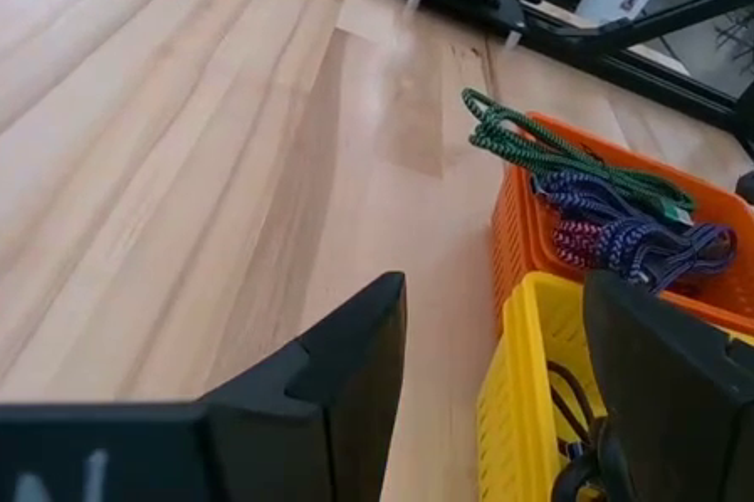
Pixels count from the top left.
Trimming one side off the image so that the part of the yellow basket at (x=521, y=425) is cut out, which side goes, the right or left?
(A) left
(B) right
B
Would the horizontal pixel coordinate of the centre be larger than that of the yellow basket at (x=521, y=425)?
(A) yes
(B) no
B
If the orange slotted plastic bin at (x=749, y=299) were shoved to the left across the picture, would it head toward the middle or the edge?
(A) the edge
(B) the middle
B
